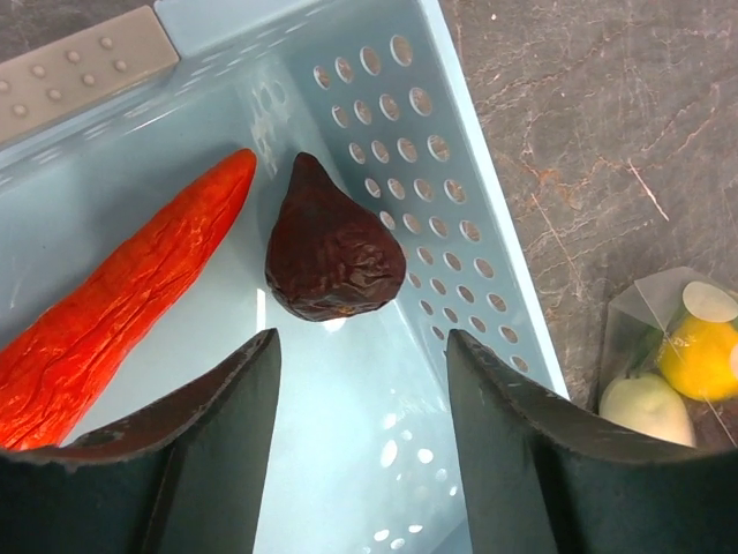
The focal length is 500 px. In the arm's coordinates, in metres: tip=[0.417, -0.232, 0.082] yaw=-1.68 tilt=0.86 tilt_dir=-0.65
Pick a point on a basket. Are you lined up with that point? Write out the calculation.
Basket: at (248, 91)
Where the gripper would land if lowered vertically: (319, 318)
Error right in the picture: about -0.011 m
Error up in the picture: about 0.080 m
Picture right, in the arm's axes = (cos(yaw), sin(yaw)) = (cos(-1.68), sin(-1.68)) = (-0.109, -0.994)
Picture up, in the arm's axes = (-sin(yaw), cos(yaw)) = (0.994, -0.109)
Move = error right * picture right + error up * picture up = -0.011 * (-0.109, -0.994) + 0.080 * (0.994, -0.109) = (0.081, 0.002) m
Goal = tip + move = (0.417, -0.232) + (0.081, 0.002) = (0.498, -0.230) m
Distance to move = sqrt(0.081^2 + 0.002^2) = 0.081 m
Lined up (within 0.02 m)? 0.081 >= 0.02, so no
